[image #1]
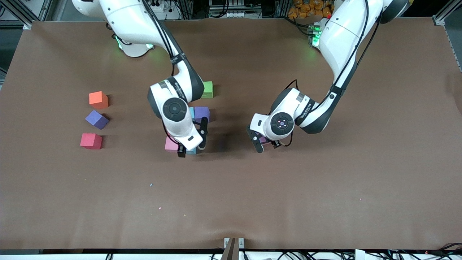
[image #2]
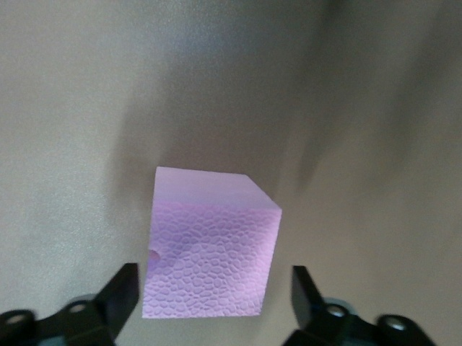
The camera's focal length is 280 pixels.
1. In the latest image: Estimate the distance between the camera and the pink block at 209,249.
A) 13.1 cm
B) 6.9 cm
A)
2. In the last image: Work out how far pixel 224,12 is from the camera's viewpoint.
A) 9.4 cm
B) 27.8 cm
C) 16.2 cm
C)
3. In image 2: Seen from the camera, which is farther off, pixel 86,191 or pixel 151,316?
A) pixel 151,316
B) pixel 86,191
B)
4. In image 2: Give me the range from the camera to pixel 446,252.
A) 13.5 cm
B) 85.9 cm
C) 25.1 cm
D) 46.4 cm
C)
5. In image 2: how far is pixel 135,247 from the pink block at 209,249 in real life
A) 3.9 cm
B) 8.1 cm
B)
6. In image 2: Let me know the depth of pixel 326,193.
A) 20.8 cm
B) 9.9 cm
A)
